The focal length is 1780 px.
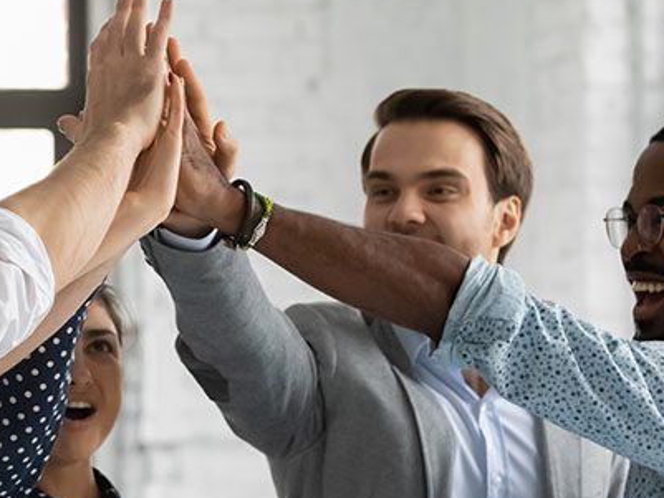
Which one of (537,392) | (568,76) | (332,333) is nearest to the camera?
(537,392)

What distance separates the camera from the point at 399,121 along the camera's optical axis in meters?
2.66

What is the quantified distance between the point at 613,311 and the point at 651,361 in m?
2.59

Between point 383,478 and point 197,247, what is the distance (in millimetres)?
402

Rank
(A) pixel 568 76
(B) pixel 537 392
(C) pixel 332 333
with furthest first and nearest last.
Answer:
(A) pixel 568 76
(C) pixel 332 333
(B) pixel 537 392

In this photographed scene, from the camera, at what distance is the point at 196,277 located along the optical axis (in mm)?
2107

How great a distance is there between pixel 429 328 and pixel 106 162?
1.80ft

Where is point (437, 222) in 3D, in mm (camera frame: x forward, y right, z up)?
(2592, 152, 38)

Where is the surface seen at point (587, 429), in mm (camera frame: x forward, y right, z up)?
(2032, 287, -204)

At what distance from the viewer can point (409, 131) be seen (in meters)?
2.63

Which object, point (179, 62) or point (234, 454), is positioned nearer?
point (179, 62)

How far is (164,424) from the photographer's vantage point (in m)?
4.73

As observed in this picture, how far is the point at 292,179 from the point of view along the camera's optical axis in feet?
15.9

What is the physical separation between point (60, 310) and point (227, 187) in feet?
1.28

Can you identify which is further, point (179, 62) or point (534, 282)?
point (534, 282)

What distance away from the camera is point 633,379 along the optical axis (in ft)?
6.62

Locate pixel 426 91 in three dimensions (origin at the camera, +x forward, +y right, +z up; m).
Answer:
(2.69, 0.14, 0.24)

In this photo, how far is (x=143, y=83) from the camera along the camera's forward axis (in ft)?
6.13

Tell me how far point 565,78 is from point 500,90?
0.26 metres

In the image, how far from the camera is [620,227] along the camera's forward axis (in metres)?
2.37

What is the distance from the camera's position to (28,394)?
1.81 meters

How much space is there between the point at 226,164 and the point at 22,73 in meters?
2.88

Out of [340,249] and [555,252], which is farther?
[555,252]
